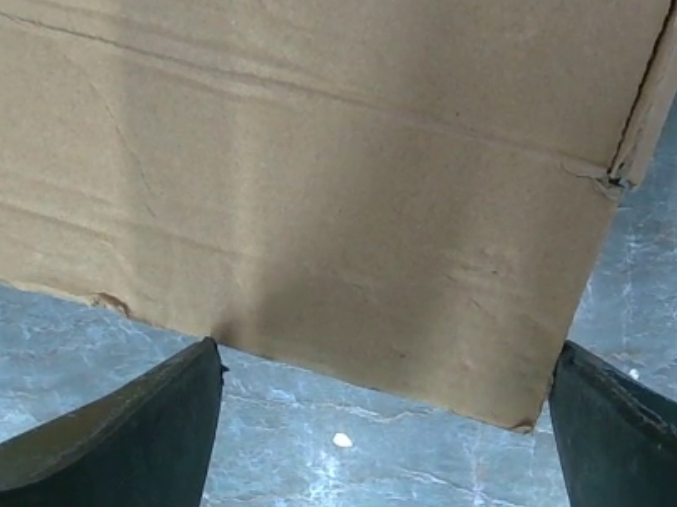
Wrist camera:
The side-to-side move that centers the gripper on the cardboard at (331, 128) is 1 cm to the left.
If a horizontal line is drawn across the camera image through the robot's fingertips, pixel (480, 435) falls below it.
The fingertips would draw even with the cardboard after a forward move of 2 cm.
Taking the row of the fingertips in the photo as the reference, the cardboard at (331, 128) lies above it.
